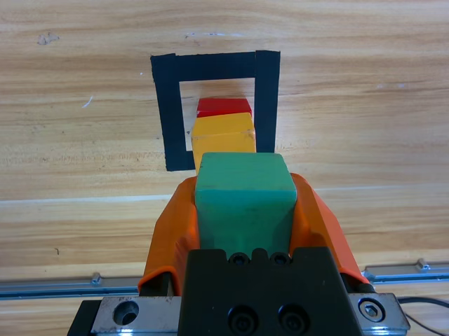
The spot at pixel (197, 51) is 0.0 in above the tabletop.
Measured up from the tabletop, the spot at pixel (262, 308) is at 7.6 in.
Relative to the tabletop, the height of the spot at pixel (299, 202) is 5.6 in.
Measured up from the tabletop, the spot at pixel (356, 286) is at 7.0 in.
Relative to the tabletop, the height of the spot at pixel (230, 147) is 3.2 in.
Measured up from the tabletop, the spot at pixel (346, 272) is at 6.9 in.
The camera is 9.3 in above the tabletop.
